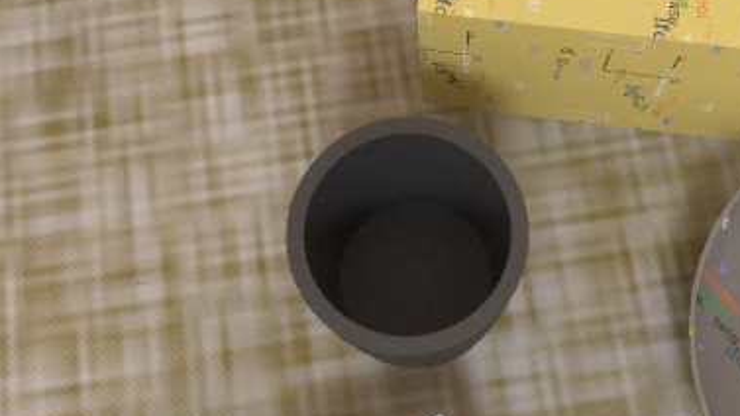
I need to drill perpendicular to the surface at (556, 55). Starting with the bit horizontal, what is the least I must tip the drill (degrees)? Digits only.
0

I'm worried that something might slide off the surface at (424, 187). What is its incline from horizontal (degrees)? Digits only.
88

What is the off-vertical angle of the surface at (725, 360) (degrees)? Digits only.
54

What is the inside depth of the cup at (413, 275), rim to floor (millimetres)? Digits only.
62

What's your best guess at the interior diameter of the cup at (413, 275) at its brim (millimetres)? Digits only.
51

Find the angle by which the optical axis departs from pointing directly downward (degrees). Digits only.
15

